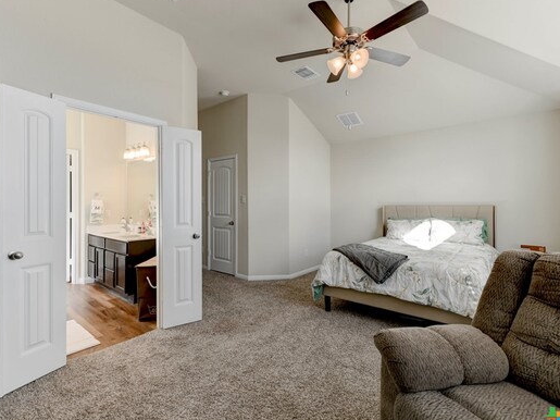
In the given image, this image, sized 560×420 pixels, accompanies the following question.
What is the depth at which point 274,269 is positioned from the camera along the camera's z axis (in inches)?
191

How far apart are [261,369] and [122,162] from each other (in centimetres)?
429

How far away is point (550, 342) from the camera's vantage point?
1.21 meters

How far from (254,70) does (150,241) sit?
2665 millimetres

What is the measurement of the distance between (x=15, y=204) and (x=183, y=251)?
1.36m

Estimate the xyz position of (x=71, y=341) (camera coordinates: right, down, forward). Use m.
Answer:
(-1.86, 1.17, 2.74)

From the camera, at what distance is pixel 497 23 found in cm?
257

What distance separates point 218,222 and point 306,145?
211 centimetres

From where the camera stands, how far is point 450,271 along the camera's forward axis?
2.63 m

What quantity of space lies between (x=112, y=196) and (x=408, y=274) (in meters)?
4.57

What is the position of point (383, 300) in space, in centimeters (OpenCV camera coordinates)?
(106, 92, 298)

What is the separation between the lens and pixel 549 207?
12.5 ft

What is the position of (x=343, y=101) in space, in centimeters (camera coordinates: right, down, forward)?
(102, -173, 466)

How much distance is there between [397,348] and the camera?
1213mm

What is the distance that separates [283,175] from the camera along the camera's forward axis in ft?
16.0

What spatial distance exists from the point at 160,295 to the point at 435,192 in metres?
4.28

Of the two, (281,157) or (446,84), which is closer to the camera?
(446,84)

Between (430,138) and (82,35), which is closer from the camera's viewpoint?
(82,35)

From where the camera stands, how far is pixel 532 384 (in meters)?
1.19

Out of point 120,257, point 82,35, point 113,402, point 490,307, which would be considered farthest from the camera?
point 120,257

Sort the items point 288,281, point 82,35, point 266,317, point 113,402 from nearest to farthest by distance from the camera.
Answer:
1. point 113,402
2. point 82,35
3. point 266,317
4. point 288,281

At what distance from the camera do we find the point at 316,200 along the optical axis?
5.60 m

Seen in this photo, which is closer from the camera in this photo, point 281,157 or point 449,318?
point 449,318
